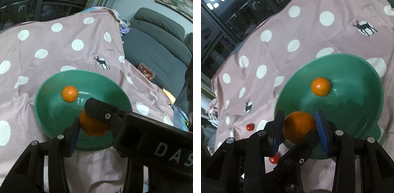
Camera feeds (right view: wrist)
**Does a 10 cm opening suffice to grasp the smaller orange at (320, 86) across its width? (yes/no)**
yes

